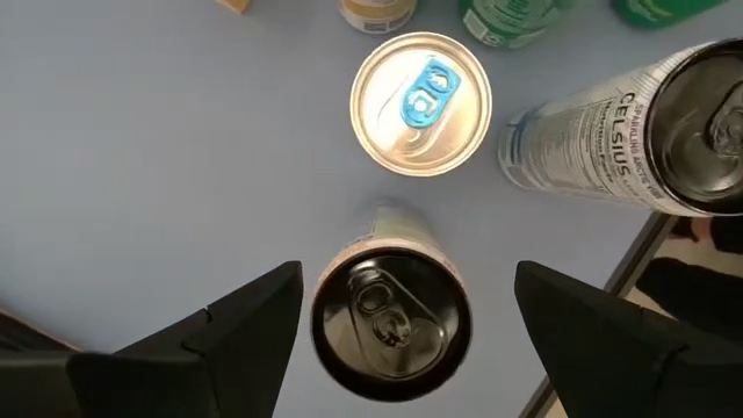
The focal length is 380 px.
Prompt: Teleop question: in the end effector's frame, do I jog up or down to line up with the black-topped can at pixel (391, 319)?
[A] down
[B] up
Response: [A] down

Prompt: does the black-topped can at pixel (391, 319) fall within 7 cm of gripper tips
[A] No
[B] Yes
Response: [B] Yes

